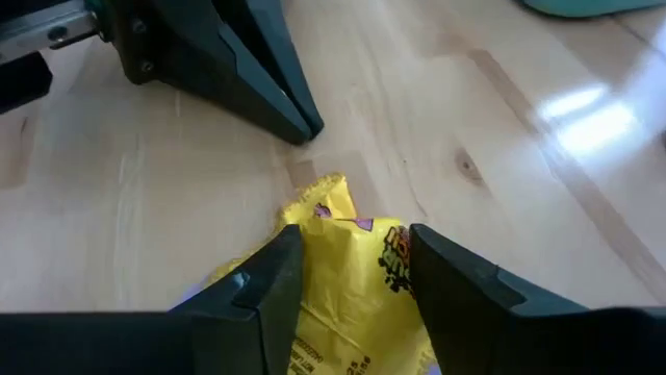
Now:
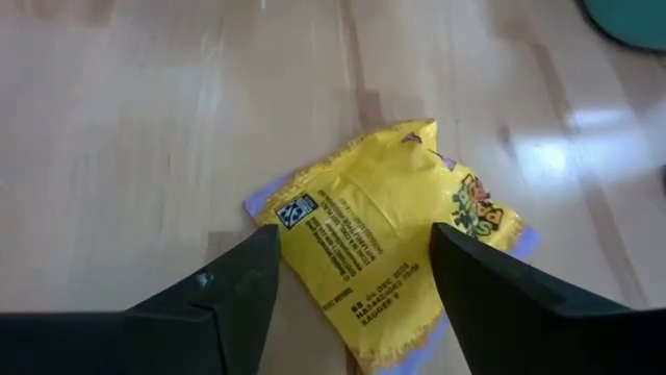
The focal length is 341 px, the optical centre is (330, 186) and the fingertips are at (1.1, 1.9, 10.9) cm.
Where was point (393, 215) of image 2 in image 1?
[324, 310]
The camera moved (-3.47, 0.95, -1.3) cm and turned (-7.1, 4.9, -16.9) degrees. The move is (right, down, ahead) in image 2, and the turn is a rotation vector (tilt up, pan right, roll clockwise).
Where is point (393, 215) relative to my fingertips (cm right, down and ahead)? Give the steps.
Match in image 1: (324, 310)
Lens distortion: small
Corrected for the turn = (324, 310) rotated by (7.1, -4.9, 16.9) degrees = (267, 254)
Shift in x = 267 - 393 = -126 px
Pixels from centre = 267 - 330 = -63 px
Depth = (focal length * move right - pixels from centre * move ahead) / shift = (341 * (-3.47) - (-63) * (-1.3)) / (-126) = (-1183.27 - 81.9) / (-126) = -1265.17 / (-126) = 10.0 cm
Right of the camera = (x - centre x) * depth / focal length = (393 - 330) * 10.0 / 341 = 1.8 cm
Down from the camera = (y - centre y) * depth / focal length = (215 - 186) * 10.0 / 341 = 0.9 cm
Offset = (right, down, depth) - fingertips = (1.8, 0.9, 10.0) - (1.1, 1.9, 10.9) = (0.7, -1.0, -0.9) cm
Is that point where the fingertips would close? maybe
